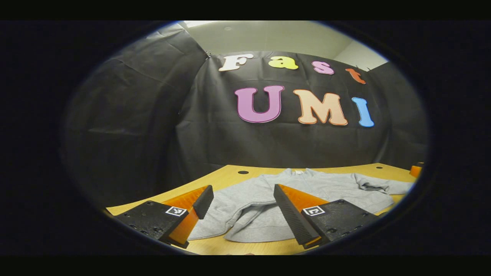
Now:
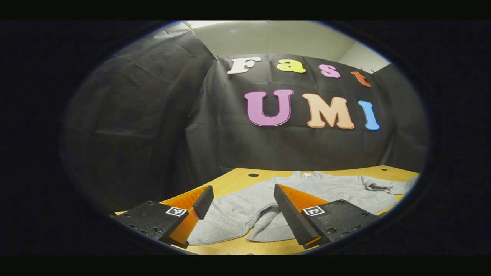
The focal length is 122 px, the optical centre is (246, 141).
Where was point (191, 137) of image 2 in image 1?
[182, 134]
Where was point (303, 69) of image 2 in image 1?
[296, 66]
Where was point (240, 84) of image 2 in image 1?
[231, 80]
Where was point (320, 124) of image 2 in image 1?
[312, 121]
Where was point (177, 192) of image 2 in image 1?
[168, 189]
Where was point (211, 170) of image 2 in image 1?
[202, 167]
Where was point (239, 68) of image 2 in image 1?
[231, 65]
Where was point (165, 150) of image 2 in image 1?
[155, 148]
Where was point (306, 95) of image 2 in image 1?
[297, 91]
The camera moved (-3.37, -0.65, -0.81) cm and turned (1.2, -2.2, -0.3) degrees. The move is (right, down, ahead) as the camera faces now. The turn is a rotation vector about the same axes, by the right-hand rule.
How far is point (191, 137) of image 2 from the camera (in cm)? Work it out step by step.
Match in image 1: (182, 134)
Lens distortion: too large to triangulate
Depth by eye ≈ 79.7 cm
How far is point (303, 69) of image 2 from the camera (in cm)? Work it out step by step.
Match in image 1: (296, 66)
Lens distortion: too large to triangulate
Depth by eye ≈ 70.7 cm
